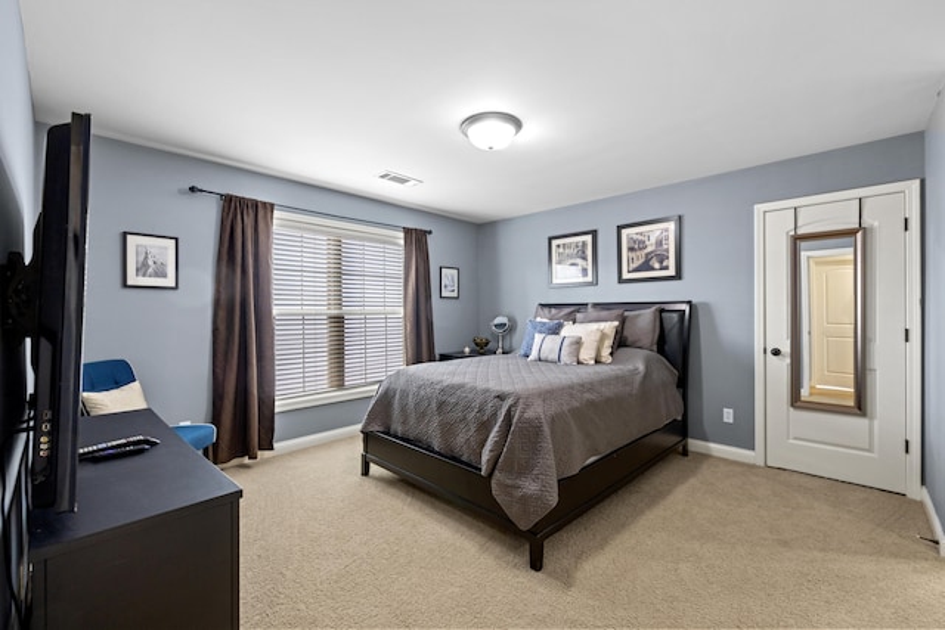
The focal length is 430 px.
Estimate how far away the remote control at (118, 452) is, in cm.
132.0
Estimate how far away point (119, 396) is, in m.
2.598
